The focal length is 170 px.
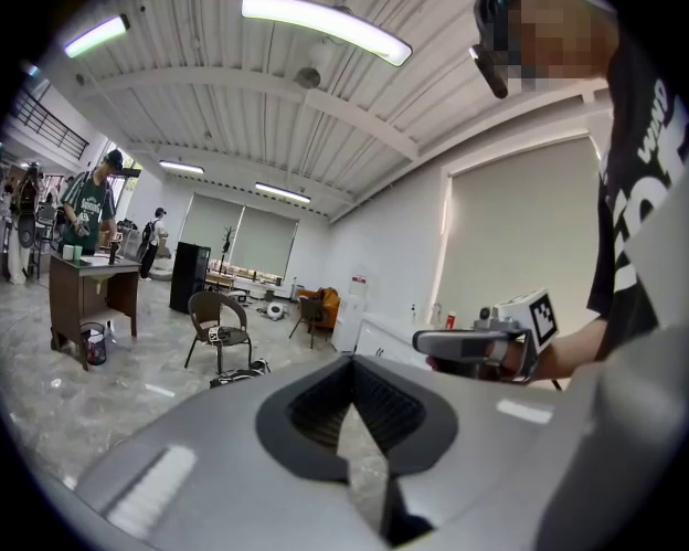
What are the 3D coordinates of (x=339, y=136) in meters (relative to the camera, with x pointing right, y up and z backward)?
(-0.075, 1.894, -1.867)

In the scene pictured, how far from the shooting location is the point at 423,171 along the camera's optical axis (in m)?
1.880

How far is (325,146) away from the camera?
2113 mm

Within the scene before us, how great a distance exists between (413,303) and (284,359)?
1588 mm

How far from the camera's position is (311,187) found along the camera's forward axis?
10.382 feet

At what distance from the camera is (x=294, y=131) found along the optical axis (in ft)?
6.121

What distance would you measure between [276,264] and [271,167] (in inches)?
89.34

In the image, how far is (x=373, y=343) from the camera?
4.353 feet

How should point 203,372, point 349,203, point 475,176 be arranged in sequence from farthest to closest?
point 349,203, point 475,176, point 203,372

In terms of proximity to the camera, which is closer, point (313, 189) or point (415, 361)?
point (415, 361)

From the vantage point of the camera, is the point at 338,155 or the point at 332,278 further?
the point at 332,278

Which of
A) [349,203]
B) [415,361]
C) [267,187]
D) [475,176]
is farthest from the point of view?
[349,203]

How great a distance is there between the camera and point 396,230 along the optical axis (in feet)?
7.302

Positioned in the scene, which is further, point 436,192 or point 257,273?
point 257,273

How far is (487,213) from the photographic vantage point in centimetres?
119.1

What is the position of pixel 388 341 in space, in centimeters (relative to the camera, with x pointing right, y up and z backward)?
(32.9, -50.2, -117.9)

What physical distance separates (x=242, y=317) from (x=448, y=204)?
2483 millimetres

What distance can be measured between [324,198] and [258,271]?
7.987ft

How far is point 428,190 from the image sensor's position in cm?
176.5

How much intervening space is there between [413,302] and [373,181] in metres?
2.301

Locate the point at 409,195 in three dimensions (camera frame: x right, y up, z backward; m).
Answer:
(0.900, 1.118, -2.102)

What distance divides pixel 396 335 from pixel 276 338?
182.8cm

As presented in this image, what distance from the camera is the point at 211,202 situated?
11.147ft
